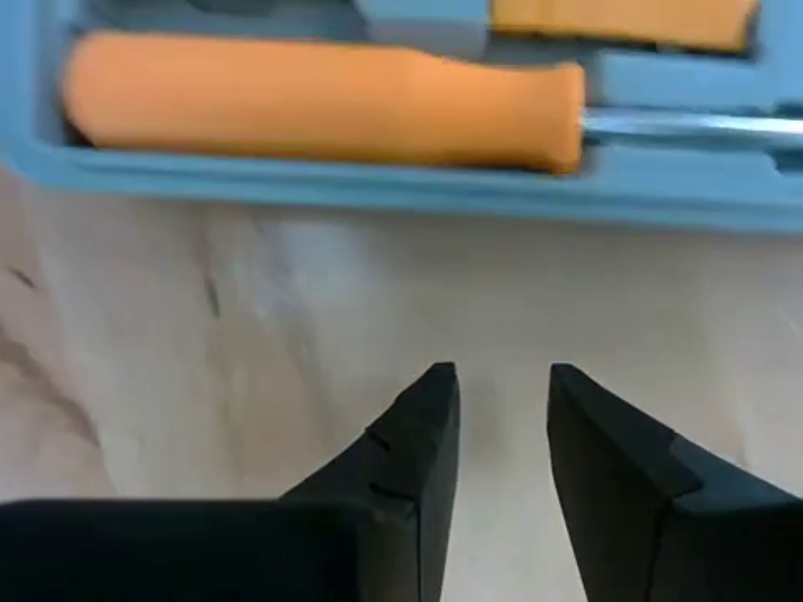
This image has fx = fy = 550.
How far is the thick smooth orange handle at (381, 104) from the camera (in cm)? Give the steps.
Real size ~ 8.7 cm
Opposite edges: (63, 87), (578, 115)
Size in the image = sqrt((578 - 63)**2 + (115 - 87)**2) = 516 px
Distance = focal length * real size / size in the image = 550 * 8.7 / 516 = 9.3 cm
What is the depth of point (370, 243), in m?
0.120
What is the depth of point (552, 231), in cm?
12.1
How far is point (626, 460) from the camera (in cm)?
6.8
